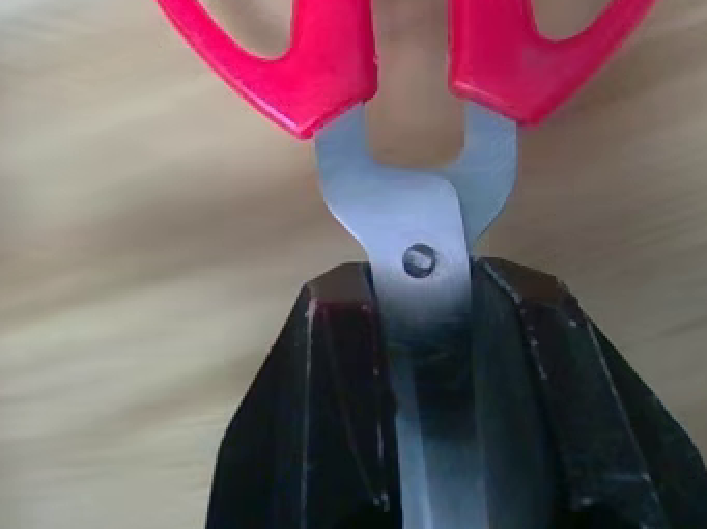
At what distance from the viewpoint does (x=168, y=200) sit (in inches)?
5.07

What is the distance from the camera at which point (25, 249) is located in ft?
0.438

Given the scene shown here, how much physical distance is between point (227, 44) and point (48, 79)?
41 mm

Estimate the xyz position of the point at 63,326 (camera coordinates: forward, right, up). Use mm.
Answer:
(134, -47, -10)

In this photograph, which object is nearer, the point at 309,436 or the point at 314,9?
the point at 309,436

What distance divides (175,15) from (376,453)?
0.221 feet

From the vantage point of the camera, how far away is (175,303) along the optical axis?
0.427ft

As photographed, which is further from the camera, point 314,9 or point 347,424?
point 314,9

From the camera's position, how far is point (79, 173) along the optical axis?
131 millimetres

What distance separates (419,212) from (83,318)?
0.211 feet

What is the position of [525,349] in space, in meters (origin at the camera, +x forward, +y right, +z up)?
(0.078, 0.016, -0.008)

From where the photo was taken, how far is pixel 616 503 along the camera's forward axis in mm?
65

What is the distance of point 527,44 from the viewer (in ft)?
0.324

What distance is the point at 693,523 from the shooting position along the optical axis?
0.065 metres

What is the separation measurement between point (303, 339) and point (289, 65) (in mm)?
37

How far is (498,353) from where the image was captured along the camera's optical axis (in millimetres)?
86

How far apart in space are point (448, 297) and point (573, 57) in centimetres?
3.4

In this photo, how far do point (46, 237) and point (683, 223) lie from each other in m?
0.098

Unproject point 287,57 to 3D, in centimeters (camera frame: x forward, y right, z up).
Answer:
(10.1, -0.8, 2.6)

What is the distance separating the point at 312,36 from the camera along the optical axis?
9.9 centimetres
